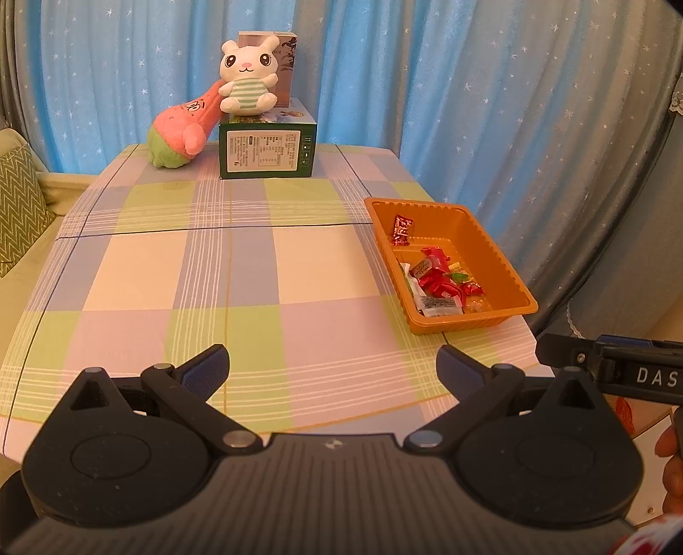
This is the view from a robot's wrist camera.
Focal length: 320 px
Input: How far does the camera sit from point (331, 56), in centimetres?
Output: 77.8
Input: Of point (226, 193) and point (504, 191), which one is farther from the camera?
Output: point (504, 191)
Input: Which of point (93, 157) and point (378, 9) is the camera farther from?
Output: point (93, 157)
